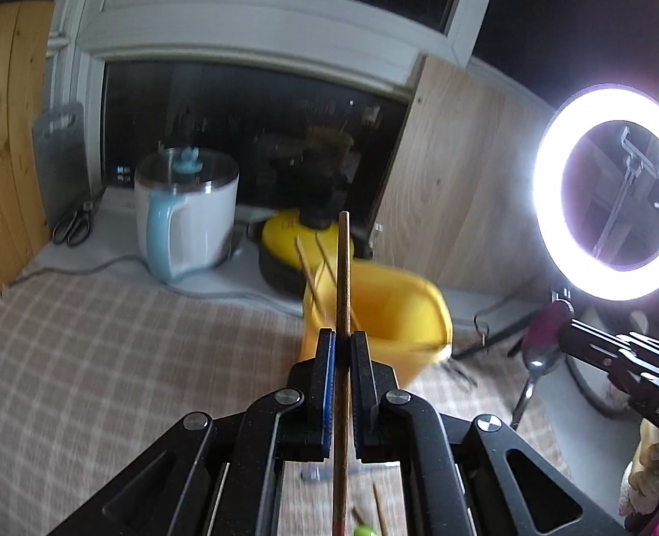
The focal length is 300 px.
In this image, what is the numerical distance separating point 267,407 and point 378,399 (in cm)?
3.2

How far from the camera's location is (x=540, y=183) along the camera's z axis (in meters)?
0.265

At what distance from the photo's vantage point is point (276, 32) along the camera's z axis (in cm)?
34.2

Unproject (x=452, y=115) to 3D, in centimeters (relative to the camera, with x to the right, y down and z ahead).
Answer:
(20.0, -25.1, 41.1)

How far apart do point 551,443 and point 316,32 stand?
0.744 m

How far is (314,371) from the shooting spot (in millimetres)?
95

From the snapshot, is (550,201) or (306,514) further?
(550,201)

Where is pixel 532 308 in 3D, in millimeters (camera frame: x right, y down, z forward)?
(519, 106, 627)

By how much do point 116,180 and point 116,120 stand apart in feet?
0.456

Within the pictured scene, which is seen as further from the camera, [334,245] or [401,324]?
[334,245]

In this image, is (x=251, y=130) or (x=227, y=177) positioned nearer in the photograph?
(x=227, y=177)

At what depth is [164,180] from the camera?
34.3 cm

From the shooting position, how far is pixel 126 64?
36.8cm

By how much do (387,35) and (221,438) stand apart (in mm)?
515

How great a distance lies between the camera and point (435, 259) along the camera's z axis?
552 millimetres

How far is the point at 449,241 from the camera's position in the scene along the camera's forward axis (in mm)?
533

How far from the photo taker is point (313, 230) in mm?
421
